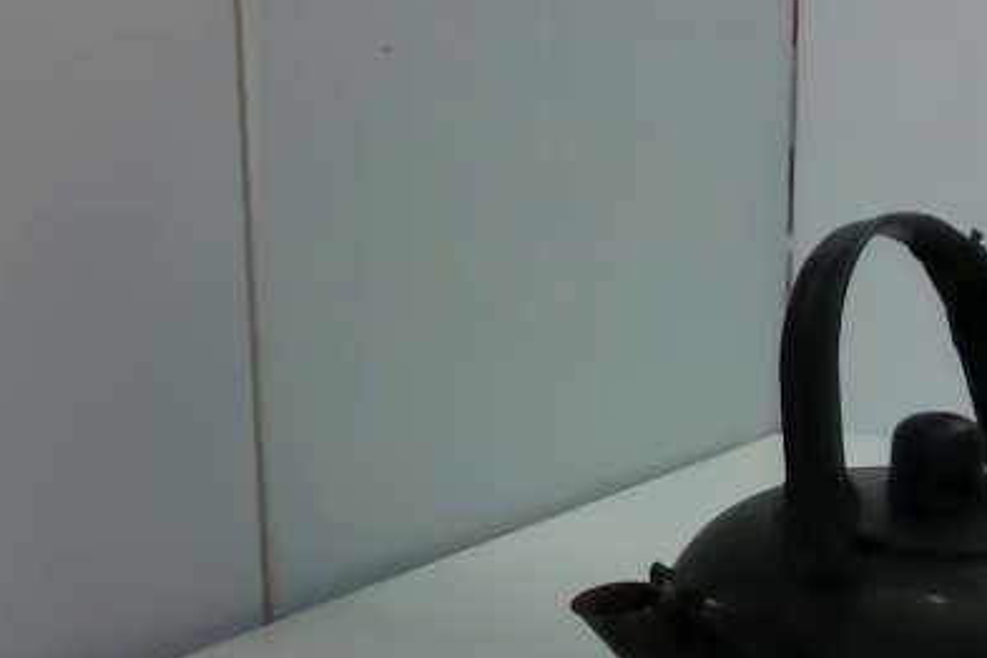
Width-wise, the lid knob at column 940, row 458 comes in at 0.021 m.
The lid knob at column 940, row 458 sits 0.349 m from the camera.
